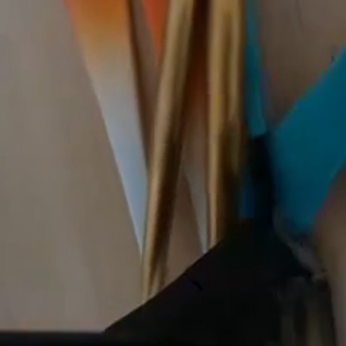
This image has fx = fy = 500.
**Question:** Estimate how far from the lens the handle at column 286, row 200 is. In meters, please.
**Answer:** 0.105 meters

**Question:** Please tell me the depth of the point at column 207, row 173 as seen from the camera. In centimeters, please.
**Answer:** 10.8 centimeters

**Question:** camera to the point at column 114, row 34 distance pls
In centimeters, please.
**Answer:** 10.8 centimeters

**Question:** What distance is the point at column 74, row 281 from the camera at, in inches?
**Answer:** 4.9 inches

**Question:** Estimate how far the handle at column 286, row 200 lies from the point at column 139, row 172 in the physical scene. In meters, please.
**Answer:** 0.033 meters

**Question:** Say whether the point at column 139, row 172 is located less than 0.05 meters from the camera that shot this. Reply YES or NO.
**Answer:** NO

